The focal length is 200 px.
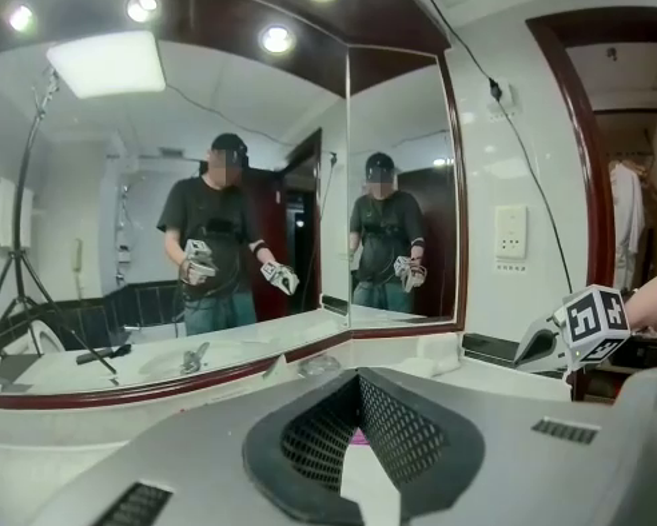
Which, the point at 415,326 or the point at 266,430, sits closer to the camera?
the point at 266,430

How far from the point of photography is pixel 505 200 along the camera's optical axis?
0.44 meters

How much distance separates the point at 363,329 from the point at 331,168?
899mm

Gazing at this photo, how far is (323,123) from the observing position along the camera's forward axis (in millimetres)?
1149

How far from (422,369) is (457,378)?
0.14 meters

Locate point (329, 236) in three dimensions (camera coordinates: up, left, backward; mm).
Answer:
(150, -2, -1149)

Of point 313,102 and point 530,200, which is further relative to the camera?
point 313,102

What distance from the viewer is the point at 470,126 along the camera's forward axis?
48.8 cm

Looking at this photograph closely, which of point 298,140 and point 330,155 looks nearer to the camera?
point 330,155

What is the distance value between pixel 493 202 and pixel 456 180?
0.456 ft

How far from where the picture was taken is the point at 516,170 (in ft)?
1.31

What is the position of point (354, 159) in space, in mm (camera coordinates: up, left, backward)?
(560, -131, -1010)

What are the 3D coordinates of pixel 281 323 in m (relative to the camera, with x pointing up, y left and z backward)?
(-0.321, 0.256, -1.044)

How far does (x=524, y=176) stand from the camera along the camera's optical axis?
38.4cm

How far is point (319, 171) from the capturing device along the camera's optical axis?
3.918ft

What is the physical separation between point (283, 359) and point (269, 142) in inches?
70.82

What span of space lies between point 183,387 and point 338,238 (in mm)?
915

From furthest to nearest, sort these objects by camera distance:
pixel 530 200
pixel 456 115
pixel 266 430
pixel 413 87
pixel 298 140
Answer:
pixel 298 140
pixel 413 87
pixel 456 115
pixel 530 200
pixel 266 430

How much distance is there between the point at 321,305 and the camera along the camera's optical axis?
4.188ft

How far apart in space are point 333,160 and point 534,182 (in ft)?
3.03

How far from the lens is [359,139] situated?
959 mm

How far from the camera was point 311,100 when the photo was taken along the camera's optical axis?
44.07 inches

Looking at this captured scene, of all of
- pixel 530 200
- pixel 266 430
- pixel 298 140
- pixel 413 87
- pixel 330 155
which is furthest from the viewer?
pixel 298 140
